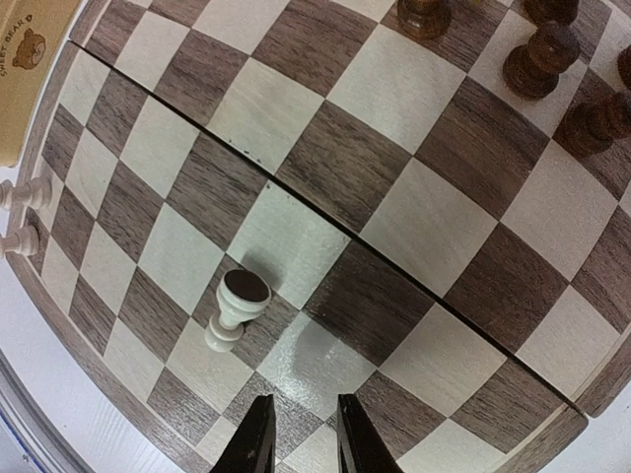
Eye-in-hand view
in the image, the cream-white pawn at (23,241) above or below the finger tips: Above.
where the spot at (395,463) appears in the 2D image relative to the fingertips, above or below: Below.
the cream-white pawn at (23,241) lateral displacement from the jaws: 0.150 m to the left.
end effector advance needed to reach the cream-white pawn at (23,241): 0.062 m.
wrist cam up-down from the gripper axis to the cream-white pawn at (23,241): 0.025 m up.
